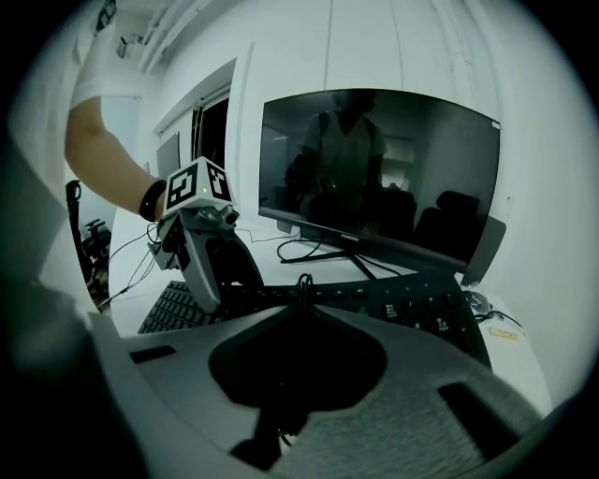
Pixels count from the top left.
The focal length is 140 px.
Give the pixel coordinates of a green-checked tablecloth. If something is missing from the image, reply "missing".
missing

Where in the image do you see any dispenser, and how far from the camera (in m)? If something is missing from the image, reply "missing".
missing

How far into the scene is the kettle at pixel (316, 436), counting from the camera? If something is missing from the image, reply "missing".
missing

